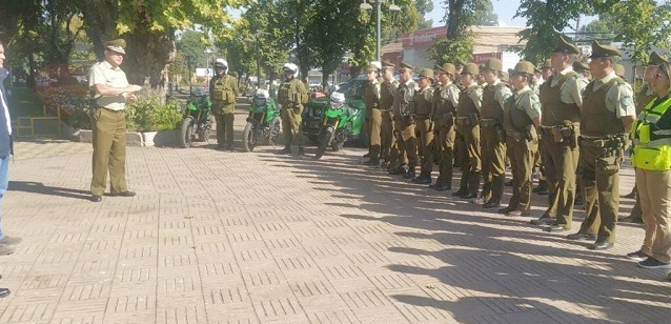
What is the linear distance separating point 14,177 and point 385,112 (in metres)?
6.39

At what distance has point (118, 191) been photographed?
9.23 meters

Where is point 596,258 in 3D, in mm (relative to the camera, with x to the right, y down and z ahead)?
(2537, 934, 6335)

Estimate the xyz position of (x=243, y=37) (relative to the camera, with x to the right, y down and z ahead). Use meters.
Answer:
(-6.06, -8.22, 43.93)

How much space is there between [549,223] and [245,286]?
13.3 feet

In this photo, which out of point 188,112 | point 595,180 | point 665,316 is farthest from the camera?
point 188,112

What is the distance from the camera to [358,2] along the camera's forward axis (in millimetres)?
29855

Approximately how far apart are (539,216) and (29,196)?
6937 millimetres

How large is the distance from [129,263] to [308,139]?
10.5 meters

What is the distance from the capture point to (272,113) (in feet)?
50.9

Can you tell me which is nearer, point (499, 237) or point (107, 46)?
point (499, 237)

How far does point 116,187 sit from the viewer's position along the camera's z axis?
30.2ft

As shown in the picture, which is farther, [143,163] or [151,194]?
[143,163]

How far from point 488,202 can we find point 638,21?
2004 cm

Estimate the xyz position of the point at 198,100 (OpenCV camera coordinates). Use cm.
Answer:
(-323, -145, 1569)

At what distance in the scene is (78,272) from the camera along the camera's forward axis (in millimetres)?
5772

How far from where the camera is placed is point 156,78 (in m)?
17.4

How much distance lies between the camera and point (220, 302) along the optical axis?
5011 mm

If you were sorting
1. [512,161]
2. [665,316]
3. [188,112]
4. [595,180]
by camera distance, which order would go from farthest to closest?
[188,112] → [512,161] → [595,180] → [665,316]

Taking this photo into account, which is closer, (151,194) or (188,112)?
(151,194)

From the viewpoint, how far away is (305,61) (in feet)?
113

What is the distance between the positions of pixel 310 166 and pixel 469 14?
15.6 m

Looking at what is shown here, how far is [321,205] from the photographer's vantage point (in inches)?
349
